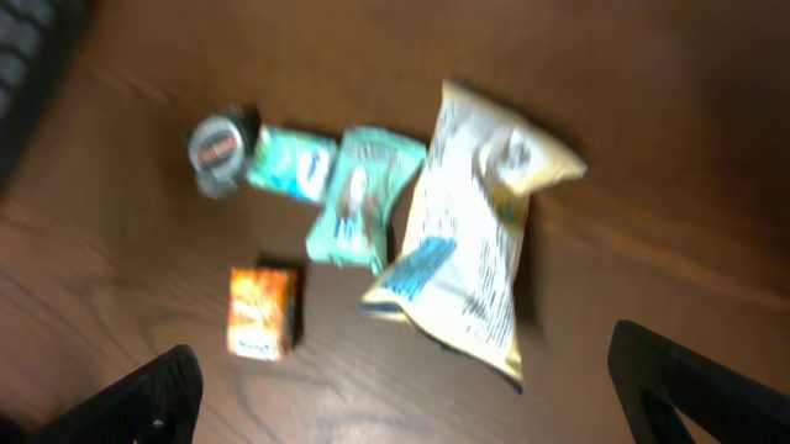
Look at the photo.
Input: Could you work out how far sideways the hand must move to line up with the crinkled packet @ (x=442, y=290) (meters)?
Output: right: 0.034 m
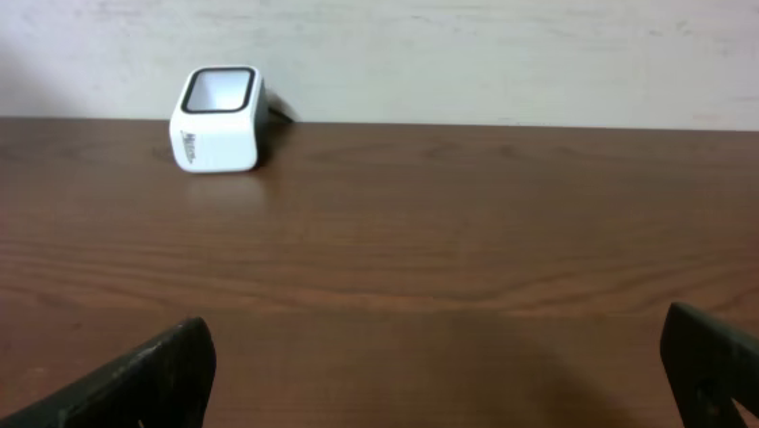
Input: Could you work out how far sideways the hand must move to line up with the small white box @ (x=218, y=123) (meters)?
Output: left: 0.221 m
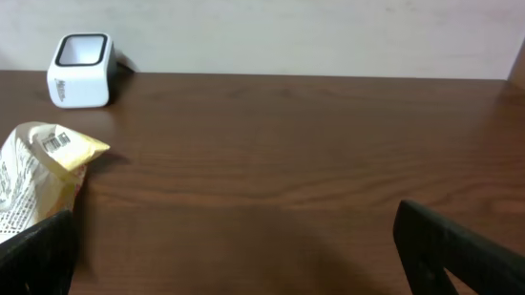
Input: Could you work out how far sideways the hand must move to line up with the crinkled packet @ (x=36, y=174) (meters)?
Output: left: 0.159 m
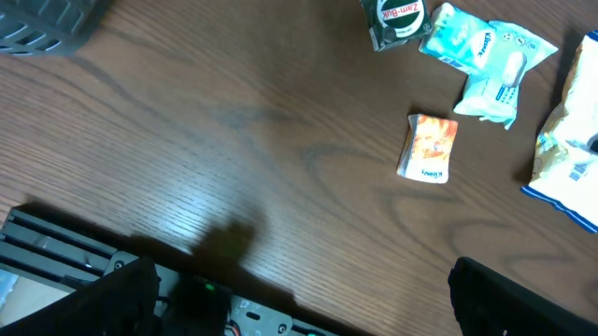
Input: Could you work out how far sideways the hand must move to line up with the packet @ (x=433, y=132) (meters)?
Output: right: 0.145 m
